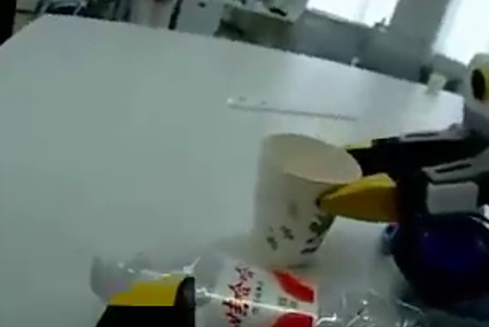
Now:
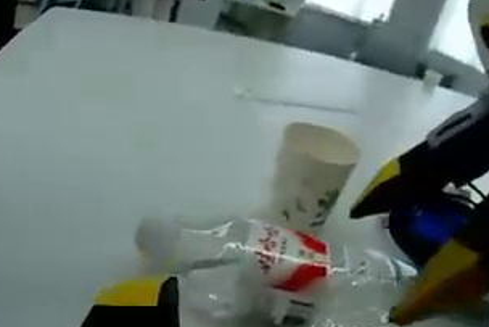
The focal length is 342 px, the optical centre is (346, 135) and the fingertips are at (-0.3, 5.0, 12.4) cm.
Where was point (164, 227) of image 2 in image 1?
[117, 268]
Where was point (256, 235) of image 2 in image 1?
[226, 280]
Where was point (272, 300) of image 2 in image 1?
out of view
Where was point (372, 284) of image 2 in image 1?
out of view
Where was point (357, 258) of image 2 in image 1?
[353, 303]
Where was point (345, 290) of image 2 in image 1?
out of view
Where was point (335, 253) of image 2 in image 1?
[324, 298]
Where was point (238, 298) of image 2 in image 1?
out of view
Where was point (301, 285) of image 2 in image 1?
out of view
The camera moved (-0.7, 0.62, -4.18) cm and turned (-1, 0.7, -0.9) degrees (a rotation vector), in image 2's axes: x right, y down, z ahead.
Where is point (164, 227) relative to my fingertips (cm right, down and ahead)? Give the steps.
Match in image 1: (117, 268)
Lens distortion: too large to triangulate
Estimated depth ≈ 17.4 cm
Right of the camera ≈ -10.6 cm
Down from the camera ≈ 5.4 cm
From the fingertips = (right, down, depth) − fingertips = (-10.6, 5.4, 17.4) − (-0.3, 5.0, 12.4) = (-10.3, 0.4, 5.0) cm
Would closing now pinch that exact spot? no
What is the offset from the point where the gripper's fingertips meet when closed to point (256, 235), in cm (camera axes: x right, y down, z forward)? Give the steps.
Match in image 1: (226, 280)
Lens distortion: too large to triangulate
Estimated depth ≈ 18.3 cm
Right of the camera ≈ -5.1 cm
Down from the camera ≈ 5.7 cm
From the fingertips = (right, down, depth) − fingertips = (-5.1, 5.7, 18.3) − (-0.3, 5.0, 12.4) = (-4.8, 0.7, 5.9) cm
Would closing now pinch that exact spot? no
